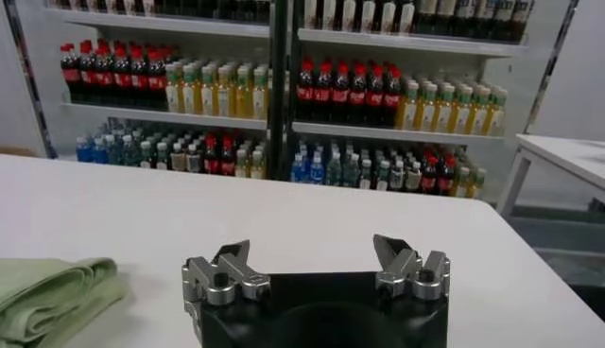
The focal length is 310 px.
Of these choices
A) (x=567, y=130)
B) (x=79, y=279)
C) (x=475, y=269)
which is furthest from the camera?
(x=567, y=130)

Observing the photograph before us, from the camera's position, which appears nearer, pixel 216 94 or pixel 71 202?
pixel 71 202

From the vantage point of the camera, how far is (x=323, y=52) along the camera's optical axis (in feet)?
4.79

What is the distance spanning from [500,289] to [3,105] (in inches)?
109.91

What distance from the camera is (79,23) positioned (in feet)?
4.14

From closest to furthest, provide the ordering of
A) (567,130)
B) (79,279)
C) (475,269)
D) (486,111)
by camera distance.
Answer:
(79,279), (475,269), (486,111), (567,130)

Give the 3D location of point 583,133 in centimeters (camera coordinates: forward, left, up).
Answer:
(187.2, -167.3, 26.4)

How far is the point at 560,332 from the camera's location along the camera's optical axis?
1.149ft

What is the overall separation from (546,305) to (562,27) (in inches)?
43.01

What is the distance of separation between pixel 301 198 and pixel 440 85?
3.215ft

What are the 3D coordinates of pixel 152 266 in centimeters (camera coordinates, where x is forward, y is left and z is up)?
(39.4, 19.4, -11.2)

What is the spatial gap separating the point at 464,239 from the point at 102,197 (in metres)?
0.60

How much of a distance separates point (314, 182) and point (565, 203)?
1917mm

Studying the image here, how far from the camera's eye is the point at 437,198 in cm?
62.1

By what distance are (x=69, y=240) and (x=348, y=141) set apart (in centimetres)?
123.7

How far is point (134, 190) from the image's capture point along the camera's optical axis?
1.830 feet

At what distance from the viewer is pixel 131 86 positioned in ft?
4.24

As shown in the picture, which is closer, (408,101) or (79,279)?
(79,279)

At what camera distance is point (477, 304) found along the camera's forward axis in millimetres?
379

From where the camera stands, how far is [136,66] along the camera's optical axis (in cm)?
126.8

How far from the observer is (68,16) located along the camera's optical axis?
3.938 ft

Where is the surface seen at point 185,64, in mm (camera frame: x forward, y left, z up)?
(1350, 521, 488)

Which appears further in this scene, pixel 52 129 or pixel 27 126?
pixel 27 126
